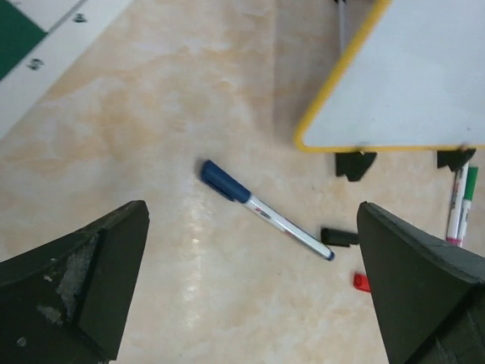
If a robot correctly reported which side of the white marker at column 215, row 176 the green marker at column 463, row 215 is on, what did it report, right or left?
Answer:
right
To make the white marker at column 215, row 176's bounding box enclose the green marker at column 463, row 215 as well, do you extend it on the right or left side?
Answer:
right
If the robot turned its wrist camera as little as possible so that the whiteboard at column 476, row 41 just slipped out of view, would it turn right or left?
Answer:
left
